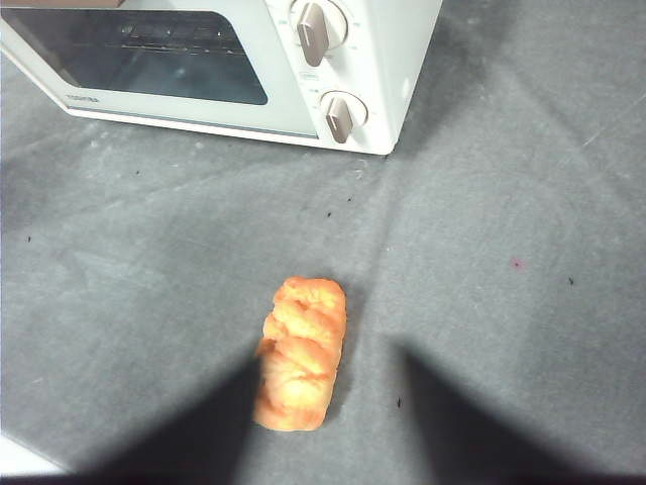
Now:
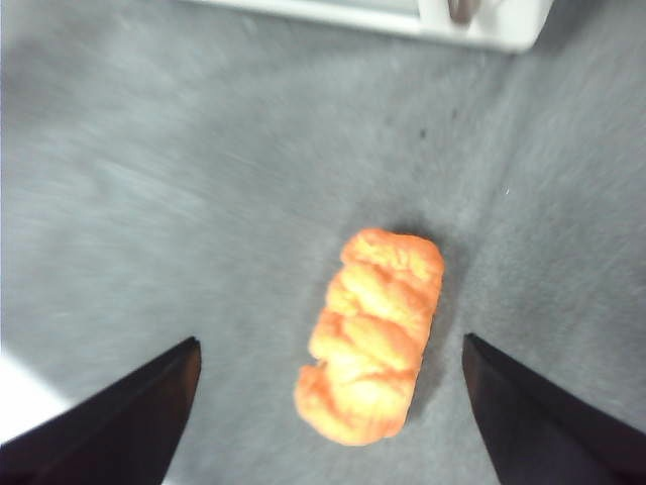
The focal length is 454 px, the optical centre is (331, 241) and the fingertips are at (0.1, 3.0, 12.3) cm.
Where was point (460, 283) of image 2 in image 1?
[360, 314]
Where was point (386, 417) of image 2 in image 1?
[308, 406]
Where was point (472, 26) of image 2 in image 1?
[350, 142]
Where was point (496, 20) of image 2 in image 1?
[364, 138]
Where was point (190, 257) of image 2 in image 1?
[154, 320]
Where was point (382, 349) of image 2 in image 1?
[303, 356]
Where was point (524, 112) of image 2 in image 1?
[394, 196]
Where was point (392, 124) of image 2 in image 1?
[307, 209]
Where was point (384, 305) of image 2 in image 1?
[303, 326]
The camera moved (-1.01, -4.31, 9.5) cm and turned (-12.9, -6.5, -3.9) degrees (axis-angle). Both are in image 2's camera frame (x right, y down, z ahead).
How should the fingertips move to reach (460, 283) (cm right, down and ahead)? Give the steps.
In image 1: (360, 314)
Lens distortion: small
Corrected for the turn = (360, 314) rotated by (12.9, 6.5, 3.9) degrees = (410, 215)
Disparity in y = 215 - 283 = -68 px
Pixels from centre = 215 - 241 = -26 px
Depth = (focal length * move down - pixels from centre * move ahead) / disparity = (454 * (-4.31) - (-26) * 9.5) / (-68) = (-1956.74 - (-247)) / (-68) = -1709.74 / (-68) = 25.1 cm
Right of the camera = (x - centre x) * depth / focal length = (460 - 331) * 25.1 / 454 = 7.1 cm
Down from the camera = (y - centre y) * depth / focal length = (283 - 241) * 25.1 / 454 = 2.3 cm
Offset = (right, down, depth) - fingertips = (7.1, 2.3, 25.1) - (0.1, 3.0, 12.3) = (7.0, -0.7, 12.8) cm
Would the fingertips close on that exact spot? no
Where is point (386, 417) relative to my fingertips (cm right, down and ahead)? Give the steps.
In image 1: (308, 406)
Lens distortion: small
Corrected for the turn = (308, 406) rotated by (12.9, 6.5, 3.9) degrees = (352, 297)
Disparity in y = 297 - 417 = -120 px
Pixels from centre = 297 - 241 = 56 px
Depth = (focal length * move down - pixels from centre * move ahead) / disparity = (454 * (-4.31) - 56 * 9.5) / (-120) = (-1956.74 - 532) / (-120) = -2488.74 / (-120) = 20.7 cm
Right of the camera = (x - centre x) * depth / focal length = (386 - 331) * 20.7 / 454 = 2.5 cm
Down from the camera = (y - centre y) * depth / focal length = (417 - 241) * 20.7 / 454 = 8.0 cm
Offset = (right, down, depth) - fingertips = (2.5, 8.0, 20.7) - (0.1, 3.0, 12.3) = (2.4, 5.0, 8.4) cm
Would the fingertips close on that exact spot? no
